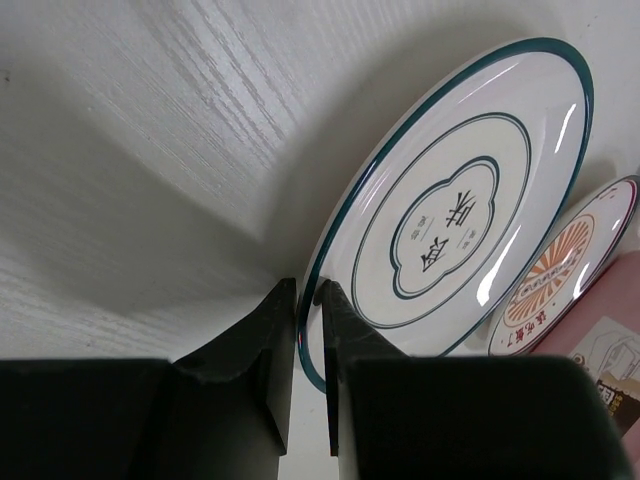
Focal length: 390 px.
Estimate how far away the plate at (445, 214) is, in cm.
16.8
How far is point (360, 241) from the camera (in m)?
0.151
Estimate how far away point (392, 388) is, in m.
0.032
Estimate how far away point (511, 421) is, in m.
0.030
